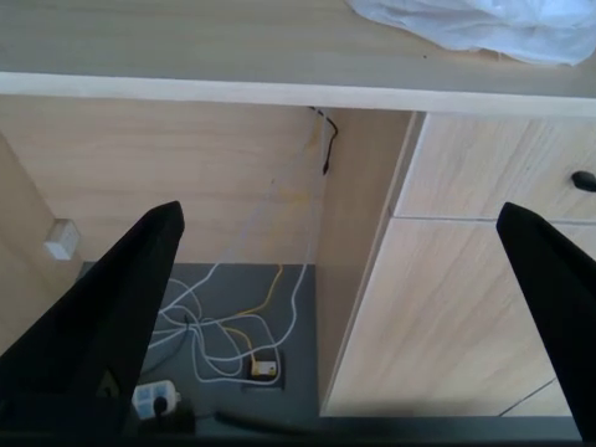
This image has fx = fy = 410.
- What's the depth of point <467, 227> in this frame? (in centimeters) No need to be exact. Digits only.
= 43
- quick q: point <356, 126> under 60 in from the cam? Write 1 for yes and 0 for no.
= 1
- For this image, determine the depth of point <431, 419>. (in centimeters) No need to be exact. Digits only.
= 103
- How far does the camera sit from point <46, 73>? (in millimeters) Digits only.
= 296
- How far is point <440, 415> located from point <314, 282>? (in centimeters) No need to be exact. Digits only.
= 50
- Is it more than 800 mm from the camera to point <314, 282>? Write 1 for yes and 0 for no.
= 1
